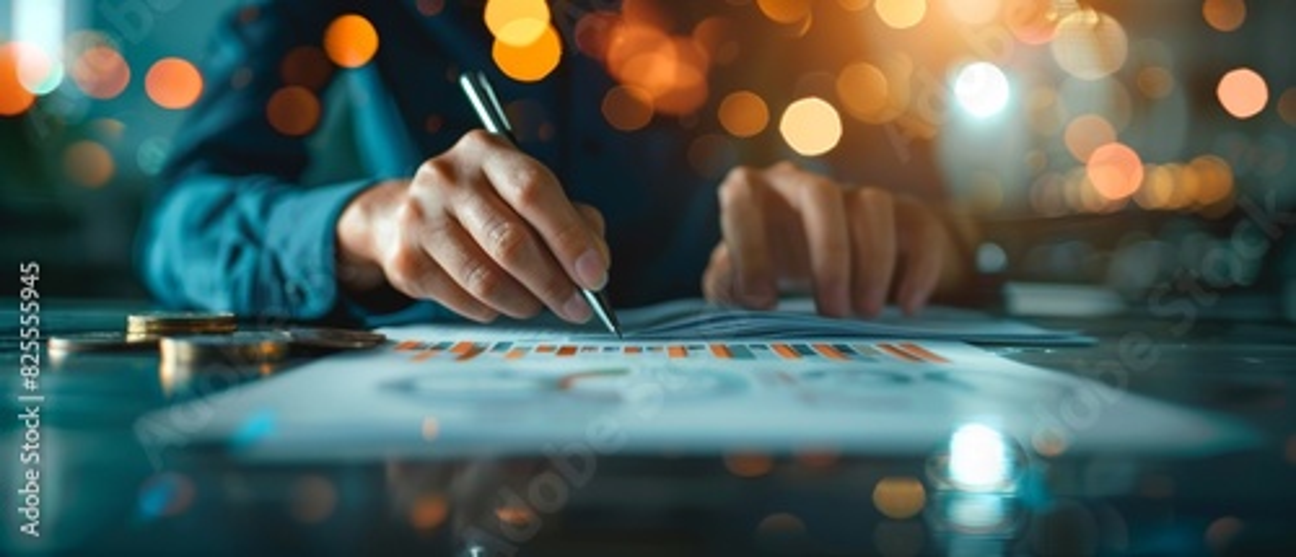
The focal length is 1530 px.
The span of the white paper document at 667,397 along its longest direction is 28cm.
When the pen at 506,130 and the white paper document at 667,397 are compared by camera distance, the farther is the pen.
